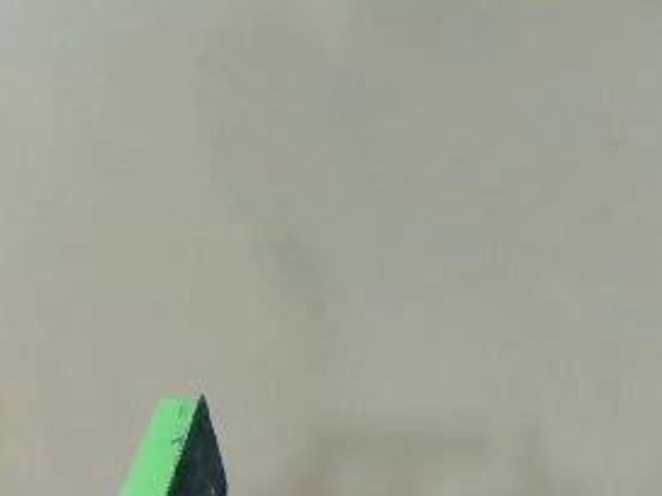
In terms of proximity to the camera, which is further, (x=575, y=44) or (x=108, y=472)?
(x=575, y=44)

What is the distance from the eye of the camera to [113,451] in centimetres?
45.6

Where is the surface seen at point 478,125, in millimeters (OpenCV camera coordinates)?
(82, -69, 486)

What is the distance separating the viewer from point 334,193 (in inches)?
18.98

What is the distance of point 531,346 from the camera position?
0.453 m

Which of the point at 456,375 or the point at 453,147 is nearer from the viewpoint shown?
the point at 456,375

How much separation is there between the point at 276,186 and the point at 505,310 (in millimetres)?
141

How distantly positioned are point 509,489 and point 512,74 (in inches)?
9.14

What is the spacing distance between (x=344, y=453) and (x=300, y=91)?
202 millimetres

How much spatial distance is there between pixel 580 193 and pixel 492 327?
90mm

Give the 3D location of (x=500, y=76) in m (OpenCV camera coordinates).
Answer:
(0.096, -0.098, 0.493)

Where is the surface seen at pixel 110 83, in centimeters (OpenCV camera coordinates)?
(-13.2, -9.4, 50.9)

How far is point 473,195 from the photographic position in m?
0.476

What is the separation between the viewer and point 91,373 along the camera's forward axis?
0.468m

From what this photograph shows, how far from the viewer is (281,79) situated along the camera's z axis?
0.502 m

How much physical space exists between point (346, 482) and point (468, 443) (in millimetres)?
65

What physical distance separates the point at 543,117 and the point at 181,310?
227mm

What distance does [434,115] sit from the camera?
1.605ft

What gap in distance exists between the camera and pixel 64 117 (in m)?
0.506

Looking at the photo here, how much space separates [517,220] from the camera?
47.1 cm

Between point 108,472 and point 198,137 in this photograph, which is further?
point 198,137
